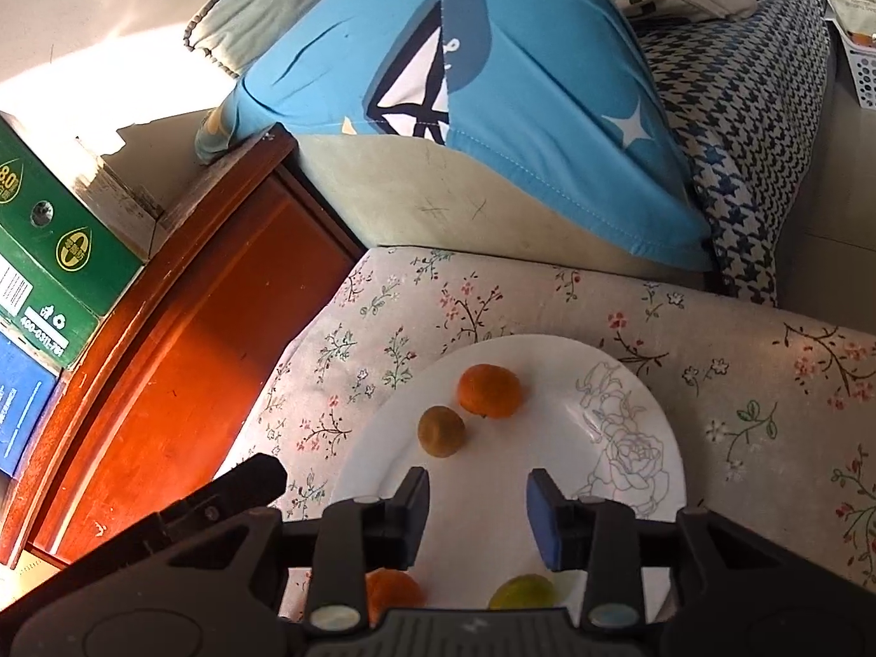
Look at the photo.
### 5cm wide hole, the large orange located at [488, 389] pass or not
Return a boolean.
True

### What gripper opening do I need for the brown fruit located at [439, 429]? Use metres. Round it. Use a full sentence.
The span of the brown fruit located at [439, 429] from edge to edge is 0.03m.

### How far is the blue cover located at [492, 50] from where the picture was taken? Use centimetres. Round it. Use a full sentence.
The blue cover located at [492, 50] lies at roughly 17cm from the camera.

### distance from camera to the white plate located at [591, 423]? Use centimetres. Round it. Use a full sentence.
The distance from the camera to the white plate located at [591, 423] is 22cm.

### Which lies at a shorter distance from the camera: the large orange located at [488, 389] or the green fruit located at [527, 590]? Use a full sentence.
Of the green fruit located at [527, 590] and the large orange located at [488, 389], the one nearer the lens is the green fruit.

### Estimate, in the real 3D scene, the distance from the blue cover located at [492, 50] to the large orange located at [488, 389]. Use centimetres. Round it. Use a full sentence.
The real-world distance between the blue cover located at [492, 50] and the large orange located at [488, 389] is approximately 17cm.

